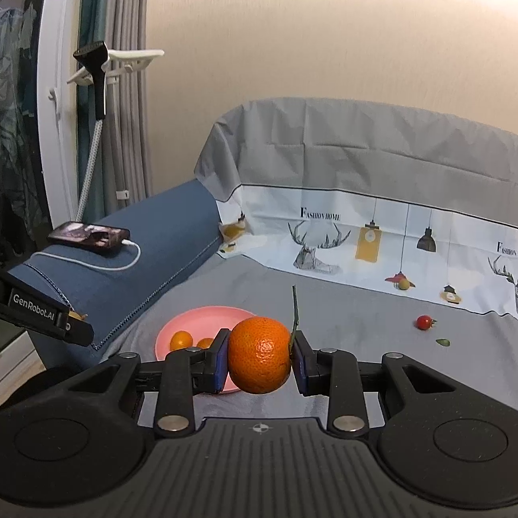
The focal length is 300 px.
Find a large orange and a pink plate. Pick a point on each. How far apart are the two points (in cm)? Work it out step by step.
Large orange: pixel (259, 355), depth ≈ 12.0 cm
Pink plate: pixel (205, 317), depth ≈ 54.0 cm
Offset across the image ≈ 11.8 cm
Depth offset = 54.0 − 12.0 = 42.0 cm
Straight-line distance = √(offset across the image² + depth offset²) = √(11.8² + 42.0²) = 43.6 cm
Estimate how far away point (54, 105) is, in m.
0.85
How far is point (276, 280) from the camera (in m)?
0.70
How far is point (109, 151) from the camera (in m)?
0.88
